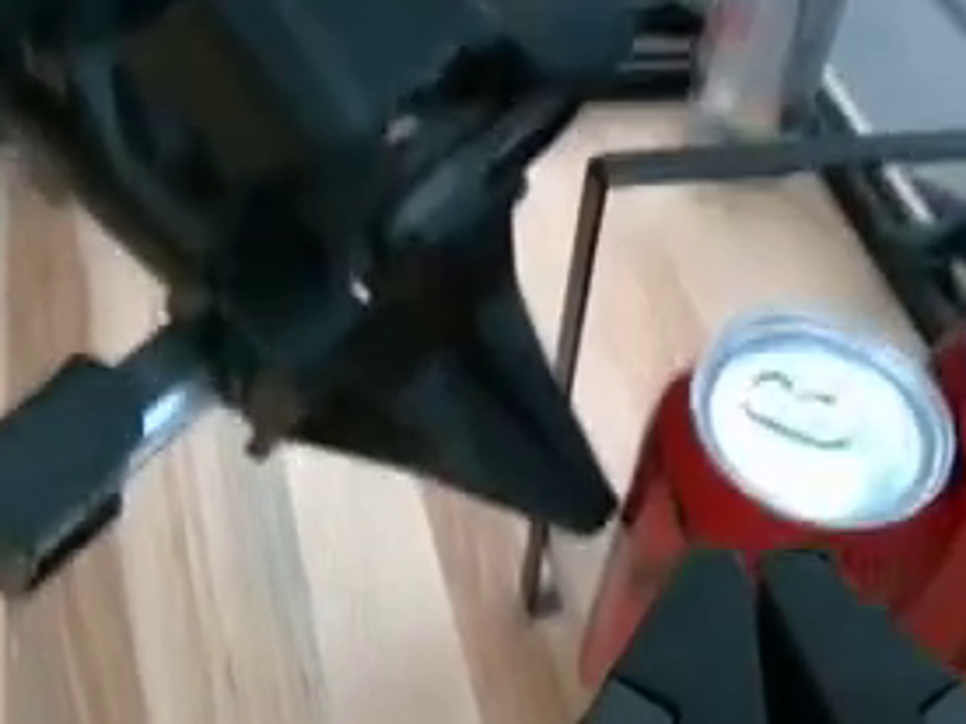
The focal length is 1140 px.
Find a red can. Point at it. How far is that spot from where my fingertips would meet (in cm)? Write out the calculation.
Where the fingertips would meet: pixel (755, 598), depth ≈ 10.9 cm
Red can: pixel (799, 428), depth ≈ 22.2 cm
Forward = object depth - fingertip depth = 22.2 - 10.9 = 11.3 cm
Right of the fingertips ≈ 2.0 cm
Down from the fingertips ≈ -1.4 cm
Total distance = sqrt(forward^2 + right^2 + down^2) = sqrt(11.3^2 + 2.0^2 + (-1.4)^2) = 11.6 cm
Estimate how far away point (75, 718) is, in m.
0.325
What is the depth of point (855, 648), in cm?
8.1
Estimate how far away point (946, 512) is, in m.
0.244
